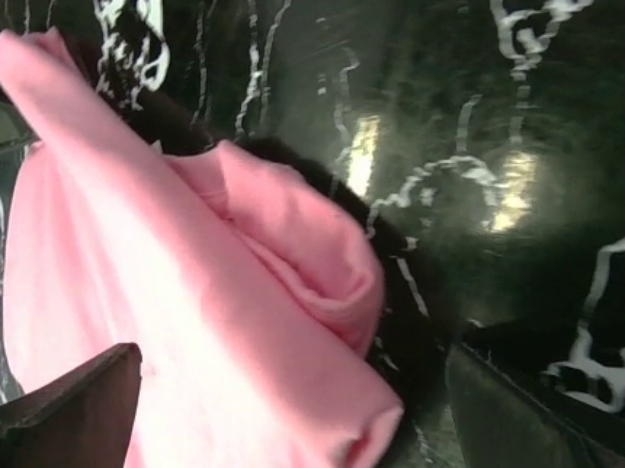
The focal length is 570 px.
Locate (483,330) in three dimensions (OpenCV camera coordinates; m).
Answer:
(0.044, 0.025, 0.145)

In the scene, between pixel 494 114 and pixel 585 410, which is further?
pixel 494 114

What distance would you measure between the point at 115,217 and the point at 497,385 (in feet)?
0.473

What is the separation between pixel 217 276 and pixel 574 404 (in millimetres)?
101

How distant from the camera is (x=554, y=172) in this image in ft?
0.416

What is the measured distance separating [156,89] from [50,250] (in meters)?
0.093

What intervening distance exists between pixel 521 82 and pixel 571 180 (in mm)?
25

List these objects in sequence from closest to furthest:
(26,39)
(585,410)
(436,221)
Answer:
(585,410) < (436,221) < (26,39)

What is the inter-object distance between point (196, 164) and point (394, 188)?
79mm

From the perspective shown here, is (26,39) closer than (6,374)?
Yes

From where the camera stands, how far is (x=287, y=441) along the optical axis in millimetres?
148

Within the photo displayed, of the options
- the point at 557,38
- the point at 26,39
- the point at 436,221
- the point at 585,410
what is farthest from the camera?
the point at 26,39

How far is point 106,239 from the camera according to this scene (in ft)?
0.711

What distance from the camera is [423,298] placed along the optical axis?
6.14 inches

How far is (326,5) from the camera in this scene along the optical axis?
16.3 centimetres

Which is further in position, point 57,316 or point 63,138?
point 57,316

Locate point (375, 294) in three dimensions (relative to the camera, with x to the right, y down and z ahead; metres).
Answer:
(0.017, 0.017, 0.156)

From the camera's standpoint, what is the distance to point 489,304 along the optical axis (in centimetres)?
14.2

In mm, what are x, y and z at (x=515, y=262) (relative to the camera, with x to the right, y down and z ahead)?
(48, 7, 136)

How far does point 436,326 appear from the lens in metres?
0.154

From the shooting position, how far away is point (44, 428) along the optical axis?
8.9cm

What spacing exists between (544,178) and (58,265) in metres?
0.211

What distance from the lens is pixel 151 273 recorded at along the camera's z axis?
18.9 centimetres
